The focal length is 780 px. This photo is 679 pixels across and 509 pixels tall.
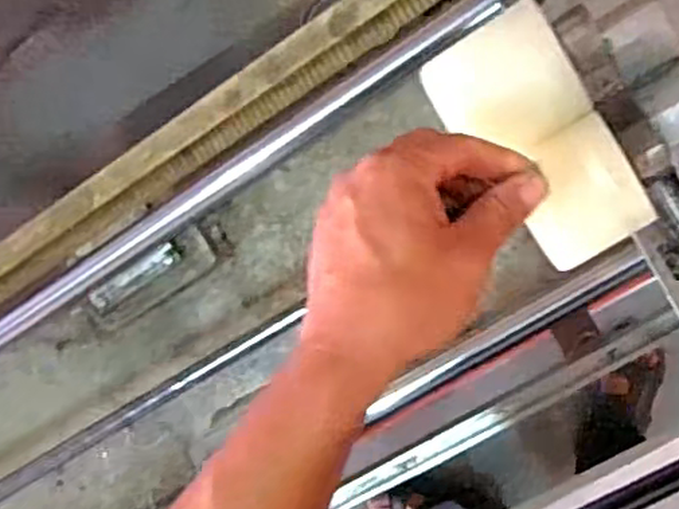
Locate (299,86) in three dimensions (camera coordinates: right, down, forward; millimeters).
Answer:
(-33, -164, 803)

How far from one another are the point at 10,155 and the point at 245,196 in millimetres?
1113

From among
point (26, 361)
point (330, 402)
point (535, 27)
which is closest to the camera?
point (330, 402)

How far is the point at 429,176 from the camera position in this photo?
0.35 meters

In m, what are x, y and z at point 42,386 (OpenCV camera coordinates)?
(-0.293, 0.138, 0.843)

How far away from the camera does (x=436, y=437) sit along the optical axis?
29.00 inches

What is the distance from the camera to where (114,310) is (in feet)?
2.58

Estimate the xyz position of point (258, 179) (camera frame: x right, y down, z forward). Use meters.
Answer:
(-0.066, -0.065, 0.730)

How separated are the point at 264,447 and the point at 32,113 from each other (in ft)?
4.99

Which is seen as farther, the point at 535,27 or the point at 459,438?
the point at 459,438

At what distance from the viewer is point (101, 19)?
167.6 cm

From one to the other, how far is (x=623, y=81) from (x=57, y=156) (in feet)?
4.95

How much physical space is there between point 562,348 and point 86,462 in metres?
0.49

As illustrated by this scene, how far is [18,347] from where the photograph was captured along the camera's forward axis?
0.82 metres

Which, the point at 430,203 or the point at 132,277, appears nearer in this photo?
the point at 430,203

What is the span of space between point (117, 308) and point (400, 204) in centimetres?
51.2

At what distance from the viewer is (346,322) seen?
32.4cm

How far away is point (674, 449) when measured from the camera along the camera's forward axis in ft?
1.70

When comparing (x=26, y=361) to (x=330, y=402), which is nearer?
(x=330, y=402)

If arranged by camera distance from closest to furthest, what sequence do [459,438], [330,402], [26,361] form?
1. [330,402]
2. [459,438]
3. [26,361]

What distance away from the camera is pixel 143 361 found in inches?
31.57

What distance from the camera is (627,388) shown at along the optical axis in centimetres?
130.8

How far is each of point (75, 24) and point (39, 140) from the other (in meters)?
0.24
